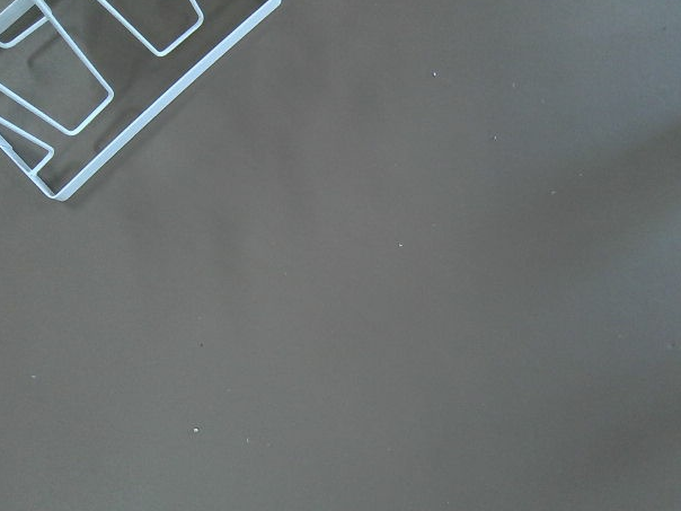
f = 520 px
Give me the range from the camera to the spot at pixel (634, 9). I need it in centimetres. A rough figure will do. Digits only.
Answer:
41
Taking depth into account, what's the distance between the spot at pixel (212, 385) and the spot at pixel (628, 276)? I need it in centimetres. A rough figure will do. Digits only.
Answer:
32
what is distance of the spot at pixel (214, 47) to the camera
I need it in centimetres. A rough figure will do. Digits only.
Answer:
40
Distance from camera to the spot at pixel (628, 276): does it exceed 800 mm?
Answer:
No
